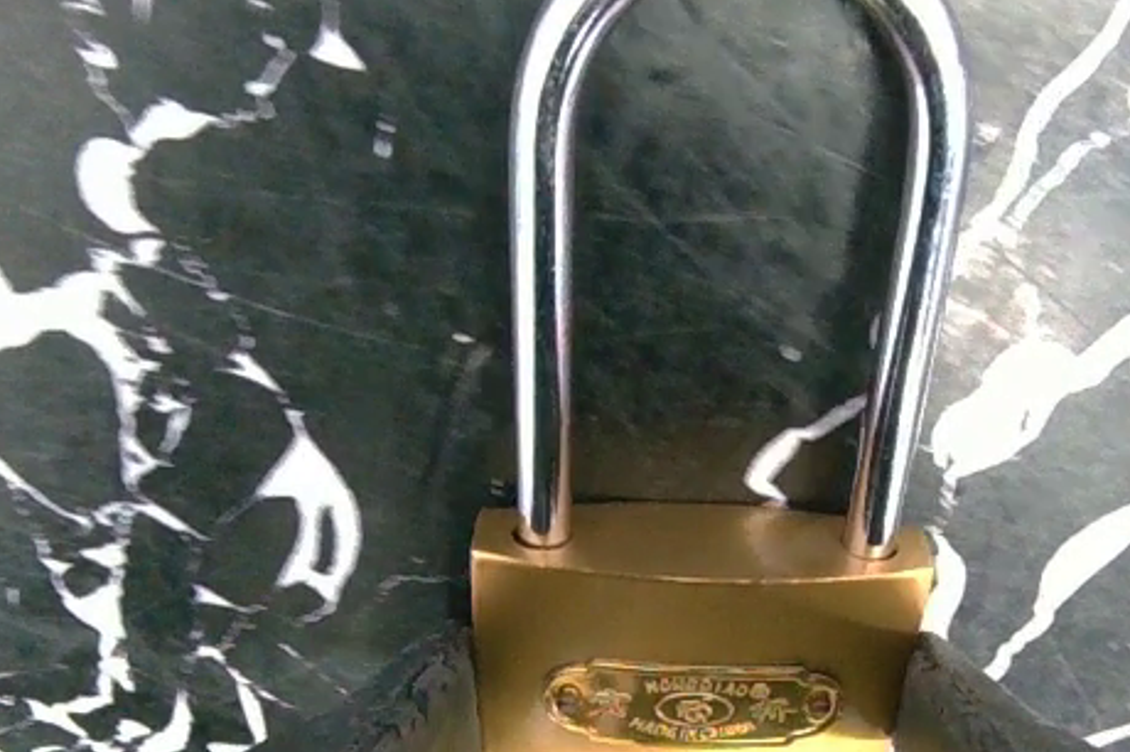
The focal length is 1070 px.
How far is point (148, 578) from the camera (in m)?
0.141
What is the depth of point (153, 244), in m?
0.114
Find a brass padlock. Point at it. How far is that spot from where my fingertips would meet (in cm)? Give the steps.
Where the fingertips would meet: pixel (690, 653), depth: about 14.9 cm
Brass padlock: pixel (693, 627), depth: about 13.1 cm
Forward = object depth - fingertip depth = 13.1 - 14.9 = -1.8 cm
Right of the fingertips: about 0.1 cm
Down from the fingertips: about -0.5 cm
Total distance = sqrt(forward^2 + right^2 + down^2) = sqrt((-1.8)^2 + 0.1^2 + (-0.5)^2) = 1.9 cm
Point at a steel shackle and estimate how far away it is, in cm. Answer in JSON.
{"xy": [549, 72], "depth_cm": 10.3}
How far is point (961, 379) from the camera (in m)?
0.130
